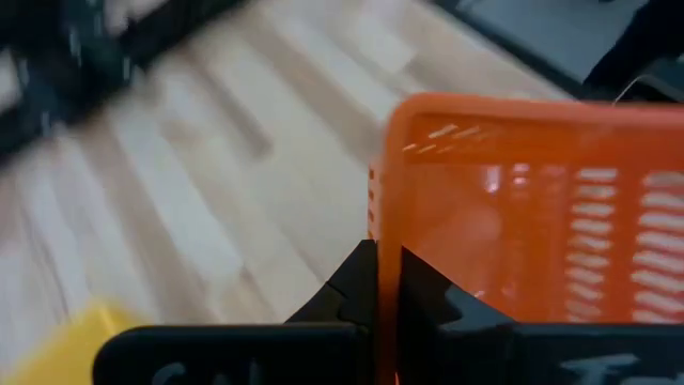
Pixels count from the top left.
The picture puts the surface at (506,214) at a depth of 14.8 centimetres.
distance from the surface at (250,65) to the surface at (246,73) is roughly 1.1 centimetres
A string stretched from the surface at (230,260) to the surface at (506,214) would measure 23.9 centimetres.
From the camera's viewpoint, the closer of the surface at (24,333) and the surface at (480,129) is the surface at (480,129).
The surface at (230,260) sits 30.8 centimetres from the camera.
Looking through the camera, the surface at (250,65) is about 40.0 centimetres away.
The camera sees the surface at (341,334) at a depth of 3.5 centimetres.
